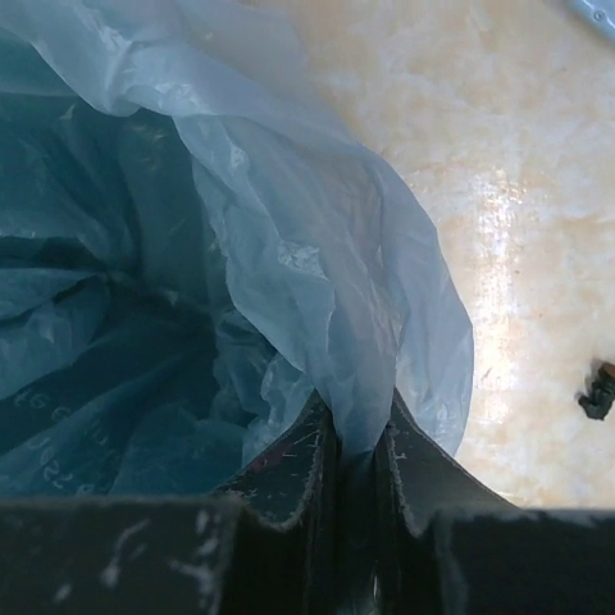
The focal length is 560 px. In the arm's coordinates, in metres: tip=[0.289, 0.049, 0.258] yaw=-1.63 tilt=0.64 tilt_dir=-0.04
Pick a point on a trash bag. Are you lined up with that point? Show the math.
Trash bag: at (136, 255)
Going straight down, the gripper lands at: (372, 262)
Gap right in the picture ≈ -0.139 m
Gap up in the picture ≈ 0.012 m
Picture right, in the arm's axes = (cos(yaw), sin(yaw)) = (cos(-1.63), sin(-1.63)) = (-0.059, -0.998)
Picture up, in the arm's axes = (-sin(yaw), cos(yaw)) = (0.998, -0.059)
Move = gap right × picture right + gap up × picture up = -0.139 × (-0.059, -0.998) + 0.012 × (0.998, -0.059) = (0.020, 0.138) m
Goal = tip + move = (0.289, 0.049) + (0.020, 0.138) = (0.309, 0.187) m
Length of the move = √(0.020² + 0.138²) = 0.139 m
Lined up (within 0.02 m)? 0.139 ≥ 0.02, so no
